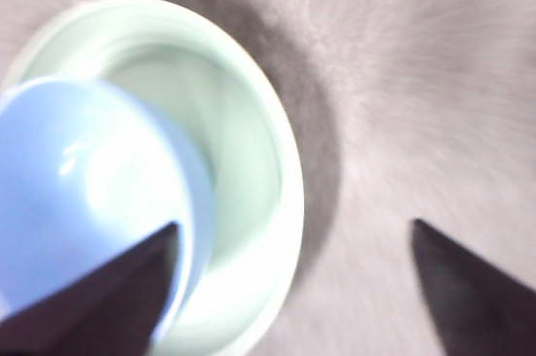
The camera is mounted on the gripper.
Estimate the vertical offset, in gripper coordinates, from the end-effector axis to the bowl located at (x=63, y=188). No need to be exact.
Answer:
5 cm down
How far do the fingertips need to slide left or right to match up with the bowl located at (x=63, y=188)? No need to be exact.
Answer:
13 cm to the left
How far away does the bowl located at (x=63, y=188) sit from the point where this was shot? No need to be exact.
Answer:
25 cm
